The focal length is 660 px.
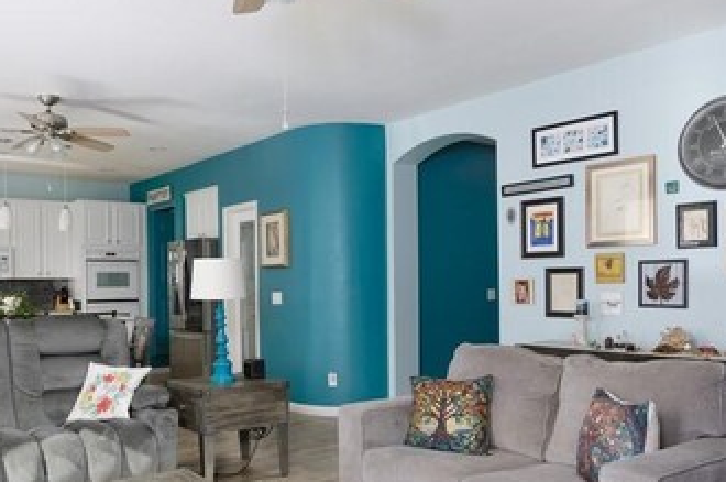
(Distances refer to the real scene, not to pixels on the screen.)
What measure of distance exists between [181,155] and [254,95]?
2.56 meters

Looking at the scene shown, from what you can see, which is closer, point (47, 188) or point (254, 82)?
point (254, 82)

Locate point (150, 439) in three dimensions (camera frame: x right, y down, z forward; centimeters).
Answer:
(-112, 104, 329)

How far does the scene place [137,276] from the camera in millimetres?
8908

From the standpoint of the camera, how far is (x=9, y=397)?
3403 millimetres

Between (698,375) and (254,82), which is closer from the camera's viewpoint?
(698,375)

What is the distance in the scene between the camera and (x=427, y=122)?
5874 millimetres

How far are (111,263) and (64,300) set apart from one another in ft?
2.53

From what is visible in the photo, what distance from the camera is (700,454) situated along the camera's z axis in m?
2.21

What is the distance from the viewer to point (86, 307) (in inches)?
330

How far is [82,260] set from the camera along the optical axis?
329 inches

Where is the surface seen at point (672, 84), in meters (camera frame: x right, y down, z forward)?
(1.86, -0.93, 4.30)

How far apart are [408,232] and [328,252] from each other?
0.77 m

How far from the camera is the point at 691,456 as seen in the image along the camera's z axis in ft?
7.15

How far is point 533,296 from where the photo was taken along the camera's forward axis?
4.95 m

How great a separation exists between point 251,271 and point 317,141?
162 cm

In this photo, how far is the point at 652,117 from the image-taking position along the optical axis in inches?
172

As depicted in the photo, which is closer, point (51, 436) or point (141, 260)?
point (51, 436)

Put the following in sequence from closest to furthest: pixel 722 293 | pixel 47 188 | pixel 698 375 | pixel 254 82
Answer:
1. pixel 698 375
2. pixel 722 293
3. pixel 254 82
4. pixel 47 188

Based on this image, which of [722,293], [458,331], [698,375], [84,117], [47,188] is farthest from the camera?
[47,188]

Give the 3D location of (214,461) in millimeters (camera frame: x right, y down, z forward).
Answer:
(-955, 1410, 4040)

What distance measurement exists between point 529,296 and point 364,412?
7.69 ft

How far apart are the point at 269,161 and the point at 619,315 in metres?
3.64
